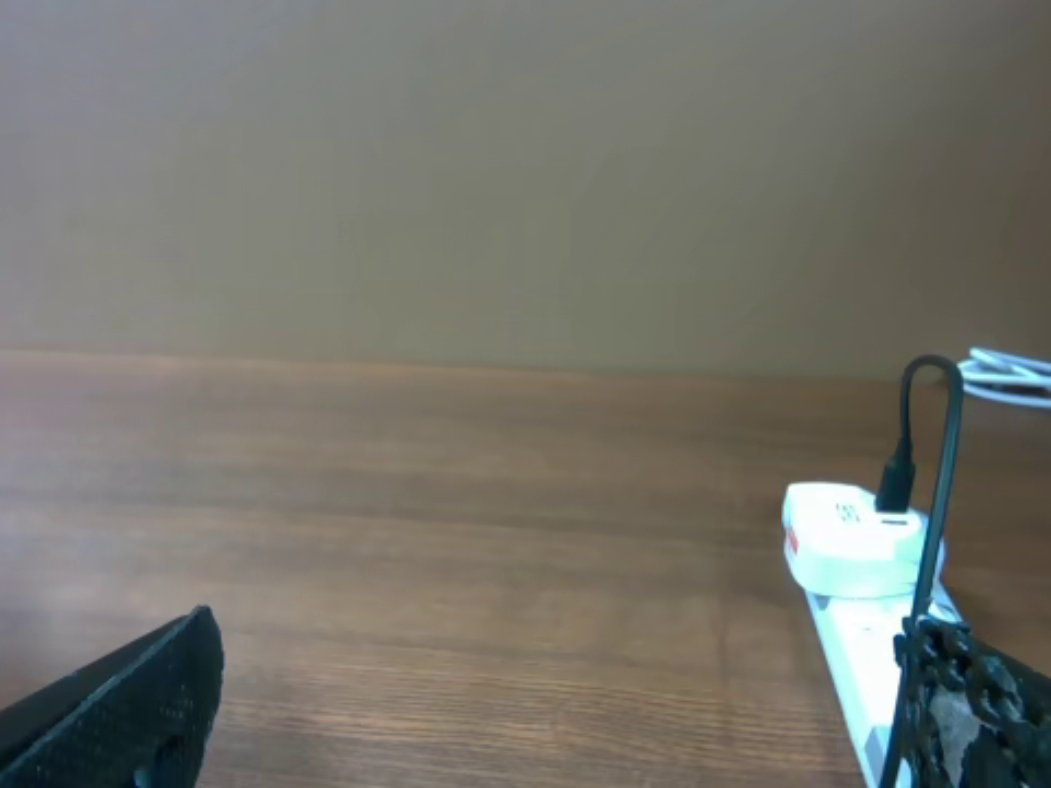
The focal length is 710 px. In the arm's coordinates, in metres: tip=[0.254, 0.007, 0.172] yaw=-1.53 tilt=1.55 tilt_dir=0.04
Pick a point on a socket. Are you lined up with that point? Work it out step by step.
Socket: pixel (859, 546)
Going straight down, the gripper lands: below the picture
Offset right in the picture ≈ 0.142 m
Offset up in the picture ≈ 0.202 m
Picture right, in the arm's axes = (cos(yaw), sin(yaw)) = (cos(-1.53), sin(-1.53)) = (0.041, -0.999)
Picture up, in the arm's axes = (-sin(yaw), cos(yaw)) = (0.999, 0.041)
Move = offset right × picture right + offset up × picture up = 0.142 × (0.041, -0.999) + 0.202 × (0.999, 0.041) = (0.208, -0.134) m
Target = tip + move = (0.254, 0.007) + (0.208, -0.134) = (0.462, -0.127) m
Distance to move = √(0.208² + (-0.134)²) = 0.247 m
Lined up (within 0.02 m)? 0.247 ≥ 0.02, so no
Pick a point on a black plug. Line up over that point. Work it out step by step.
Black plug: pixel (896, 487)
Going straight down, the gripper lands: below the picture
Offset right in the picture ≈ 0.164 m
Offset up in the picture ≈ 0.222 m
Picture right, in the arm's axes = (cos(yaw), sin(yaw)) = (cos(-1.53), sin(-1.53)) = (0.041, -0.999)
Picture up, in the arm's axes = (-sin(yaw), cos(yaw)) = (0.999, 0.041)
Move = offset right × picture right + offset up × picture up = 0.164 × (0.041, -0.999) + 0.222 × (0.999, 0.041) = (0.229, -0.155) m
Target = tip + move = (0.254, 0.007) + (0.229, -0.155) = (0.483, -0.148) m
Distance to move = √(0.229² + (-0.155)²) = 0.277 m
Lined up to begin with (within 0.02 m)? 0.277 ≥ 0.02, so no
